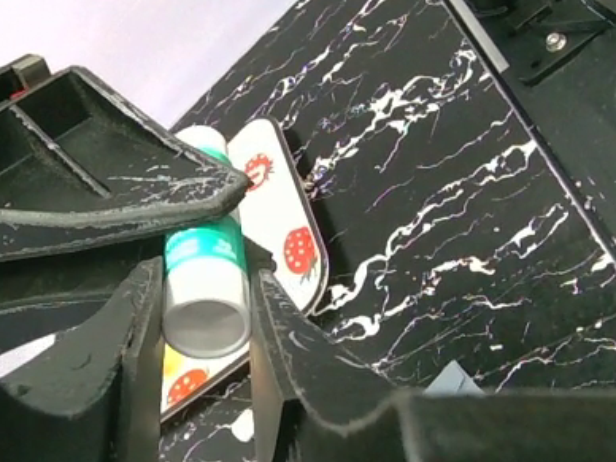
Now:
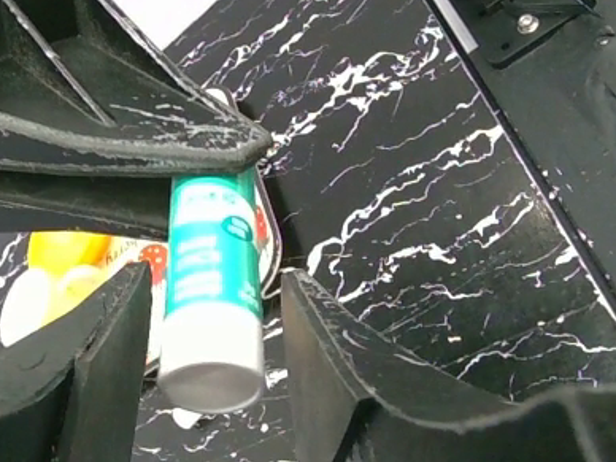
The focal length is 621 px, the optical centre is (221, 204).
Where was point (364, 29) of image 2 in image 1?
[401, 55]
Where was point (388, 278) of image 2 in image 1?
[431, 291]
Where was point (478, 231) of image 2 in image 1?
[516, 242]
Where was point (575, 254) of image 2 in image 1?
[610, 261]
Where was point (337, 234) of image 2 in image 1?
[381, 251]
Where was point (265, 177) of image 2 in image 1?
[312, 200]
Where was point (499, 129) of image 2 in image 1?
[532, 143]
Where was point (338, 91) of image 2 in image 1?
[379, 115]
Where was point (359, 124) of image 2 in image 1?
[399, 146]
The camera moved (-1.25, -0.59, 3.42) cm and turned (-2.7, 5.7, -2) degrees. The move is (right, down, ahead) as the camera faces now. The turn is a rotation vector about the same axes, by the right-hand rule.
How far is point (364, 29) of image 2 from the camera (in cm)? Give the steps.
In image 1: (401, 55)
Lens distortion: small
Corrected for the turn = (401, 55) rotated by (2.7, -5.7, 2) degrees = (343, 33)
Disparity in x = 343 - 364 = -21 px
Pixels from centre = 343 - 221 = 122 px
Depth = (focal length * move right - pixels from centre * move ahead) / disparity = (621 * (-1.25) - 122 * 3.42) / (-21) = (-776.25 - 417.24) / (-21) = -1193.49 / (-21) = 56.8 cm
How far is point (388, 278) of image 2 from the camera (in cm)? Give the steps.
In image 1: (431, 291)
Lens distortion: small
Corrected for the turn = (431, 291) rotated by (2.7, -5.7, 2) degrees = (361, 265)
Disparity in x = 361 - 388 = -27 px
Pixels from centre = 361 - 221 = 140 px
Depth = (focal length * move right - pixels from centre * move ahead) / disparity = (621 * (-1.25) - 140 * 3.42) / (-27) = (-776.25 - 478.8) / (-27) = -1255.05 / (-27) = 46.5 cm
